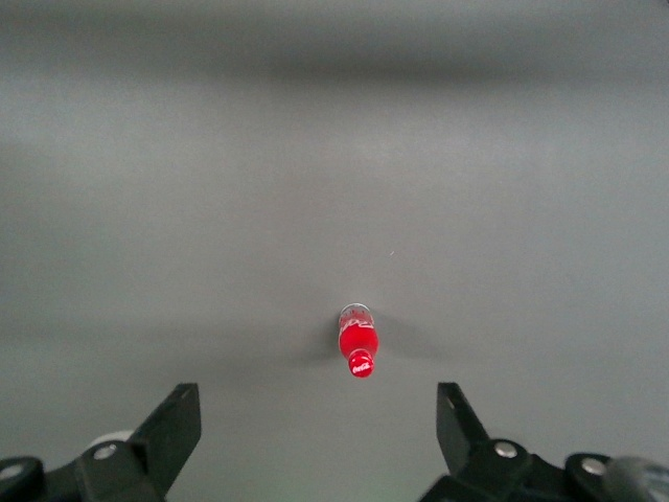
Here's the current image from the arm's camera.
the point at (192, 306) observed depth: 636 millimeters
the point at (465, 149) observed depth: 602 millimeters
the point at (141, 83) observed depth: 585 millimeters
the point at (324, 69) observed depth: 584 millimeters
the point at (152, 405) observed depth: 690 millimeters
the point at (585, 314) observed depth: 643 millimeters
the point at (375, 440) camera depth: 676 millimeters
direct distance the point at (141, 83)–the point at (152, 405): 504 millimeters
